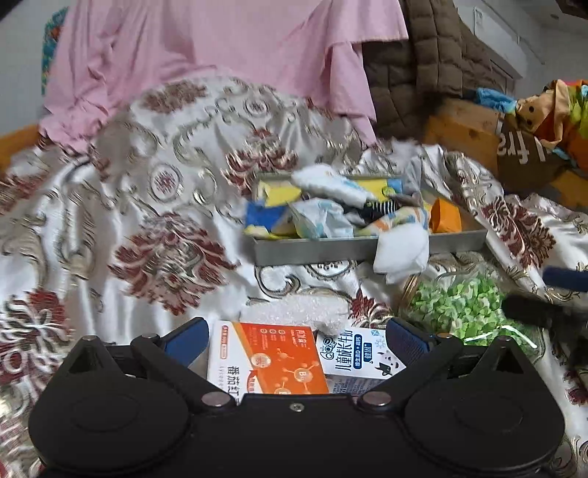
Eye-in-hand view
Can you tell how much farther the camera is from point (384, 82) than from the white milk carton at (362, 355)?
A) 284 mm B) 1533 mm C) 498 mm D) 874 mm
C
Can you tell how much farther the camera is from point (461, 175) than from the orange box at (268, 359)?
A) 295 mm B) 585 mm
A
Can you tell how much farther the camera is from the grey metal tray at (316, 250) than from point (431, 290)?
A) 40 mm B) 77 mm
B
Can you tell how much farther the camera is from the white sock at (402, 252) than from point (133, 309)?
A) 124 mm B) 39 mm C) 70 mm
C
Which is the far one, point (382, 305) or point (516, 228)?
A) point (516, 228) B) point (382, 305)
A
